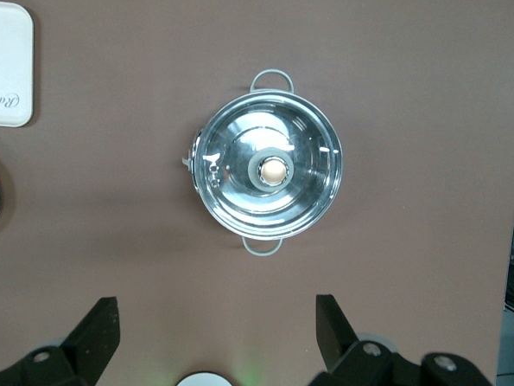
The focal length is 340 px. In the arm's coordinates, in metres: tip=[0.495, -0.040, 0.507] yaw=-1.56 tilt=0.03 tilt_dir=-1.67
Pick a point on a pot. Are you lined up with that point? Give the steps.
Pot: pixel (268, 175)
Spot straight below the gripper: (223, 184)
Offset right in the picture ≈ 0.066 m
Offset up in the picture ≈ 0.026 m
Picture right, in the arm's axes = (cos(yaw), sin(yaw)) = (cos(-1.56), sin(-1.56)) = (0.011, -1.000)
Picture up, in the arm's axes = (-sin(yaw), cos(yaw)) = (1.000, 0.011)
Move = offset right · picture right + offset up · picture up = 0.066 · (0.011, -1.000) + 0.026 · (1.000, 0.011) = (0.027, -0.066) m
Goal = tip + move = (0.495, -0.040) + (0.027, -0.066) = (0.522, -0.106) m
Distance to move = √(0.027² + (-0.066)²) = 0.071 m
Lined up (within 0.02 m)? 0.071 ≥ 0.02, so no
